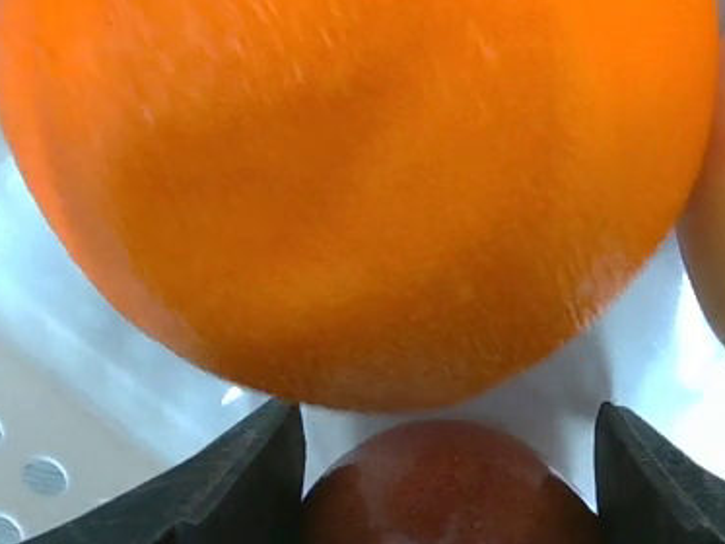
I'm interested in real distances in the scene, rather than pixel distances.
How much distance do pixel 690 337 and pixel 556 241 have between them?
0.073 m

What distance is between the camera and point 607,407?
0.133 m

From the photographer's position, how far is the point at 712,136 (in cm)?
8.3

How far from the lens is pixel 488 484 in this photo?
0.392 ft

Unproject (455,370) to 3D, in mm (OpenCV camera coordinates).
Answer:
(11, 12, 88)

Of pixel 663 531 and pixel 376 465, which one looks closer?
pixel 663 531

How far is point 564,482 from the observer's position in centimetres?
12.8

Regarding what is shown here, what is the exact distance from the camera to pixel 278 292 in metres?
0.084

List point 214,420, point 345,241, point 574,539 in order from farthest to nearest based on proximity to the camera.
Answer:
point 214,420 > point 574,539 > point 345,241

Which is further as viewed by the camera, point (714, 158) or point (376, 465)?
point (376, 465)

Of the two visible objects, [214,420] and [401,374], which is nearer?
[401,374]

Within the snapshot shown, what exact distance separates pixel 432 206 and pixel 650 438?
0.063 metres

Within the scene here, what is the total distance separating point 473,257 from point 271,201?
0.021 metres

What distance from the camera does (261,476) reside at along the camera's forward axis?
4.44 inches

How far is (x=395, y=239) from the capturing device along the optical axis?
79 mm

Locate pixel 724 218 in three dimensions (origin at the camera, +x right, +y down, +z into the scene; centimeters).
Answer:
(4.1, -0.6, 8.3)

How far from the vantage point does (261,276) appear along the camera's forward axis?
0.273ft

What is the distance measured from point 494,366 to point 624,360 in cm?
6.4

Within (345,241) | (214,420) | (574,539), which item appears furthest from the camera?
(214,420)

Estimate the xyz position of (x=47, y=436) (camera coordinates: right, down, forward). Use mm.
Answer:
(-62, 33, 156)

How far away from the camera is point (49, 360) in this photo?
16.0cm
